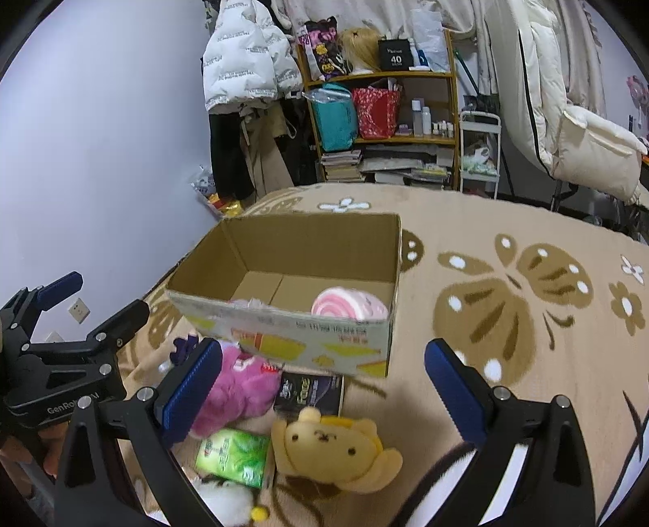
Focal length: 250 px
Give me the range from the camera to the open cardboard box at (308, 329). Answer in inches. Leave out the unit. 7.7
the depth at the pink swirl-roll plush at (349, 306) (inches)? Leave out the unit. 9.0
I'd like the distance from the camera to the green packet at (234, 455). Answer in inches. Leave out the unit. 6.4
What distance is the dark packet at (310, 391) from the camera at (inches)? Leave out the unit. 8.6
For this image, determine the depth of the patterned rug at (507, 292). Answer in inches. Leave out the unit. 10.9
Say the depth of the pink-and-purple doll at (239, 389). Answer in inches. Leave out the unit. 7.9
